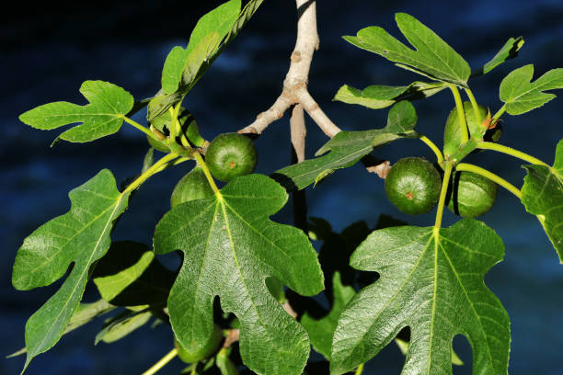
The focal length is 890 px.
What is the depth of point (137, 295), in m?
0.704
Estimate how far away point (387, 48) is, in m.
0.635
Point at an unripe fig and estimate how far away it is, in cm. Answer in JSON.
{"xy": [413, 186], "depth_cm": 61.0}
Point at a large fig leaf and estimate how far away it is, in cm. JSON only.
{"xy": [63, 252], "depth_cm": 59.8}
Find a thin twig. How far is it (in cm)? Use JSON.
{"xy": [299, 158], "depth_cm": 70.8}
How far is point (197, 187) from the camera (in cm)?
63.5
